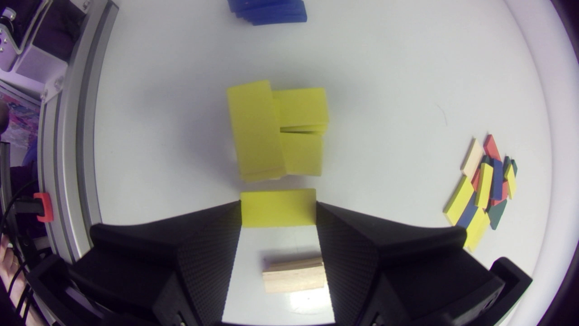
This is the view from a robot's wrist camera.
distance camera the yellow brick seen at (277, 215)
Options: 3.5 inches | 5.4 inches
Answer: 5.4 inches
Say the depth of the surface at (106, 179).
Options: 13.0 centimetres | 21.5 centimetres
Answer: 13.0 centimetres
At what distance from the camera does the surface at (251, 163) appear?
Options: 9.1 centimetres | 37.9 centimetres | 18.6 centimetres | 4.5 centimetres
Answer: 9.1 centimetres
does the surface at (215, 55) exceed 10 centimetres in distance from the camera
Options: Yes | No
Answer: Yes
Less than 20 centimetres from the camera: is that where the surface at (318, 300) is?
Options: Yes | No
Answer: Yes
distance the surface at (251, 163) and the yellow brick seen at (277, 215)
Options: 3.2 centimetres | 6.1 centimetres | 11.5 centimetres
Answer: 6.1 centimetres
